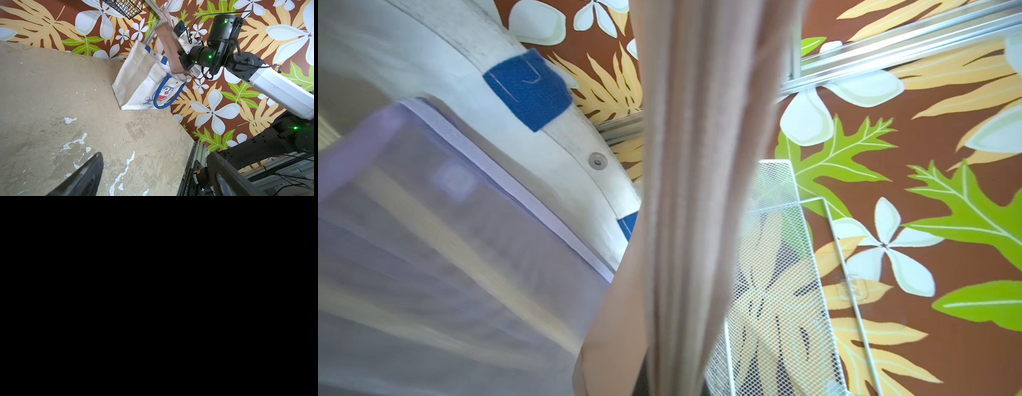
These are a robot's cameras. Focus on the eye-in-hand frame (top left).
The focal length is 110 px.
For the tool tip to get to the pencil pouch at (167, 49), move it 0.045 m right, 0.047 m up and 0.422 m forward.
Measured sideways from the fingers, the position of the open canvas bag at (135, 81) is 0.082 m left.
Measured from the camera, the open canvas bag at (135, 81) is 0.446 m away.
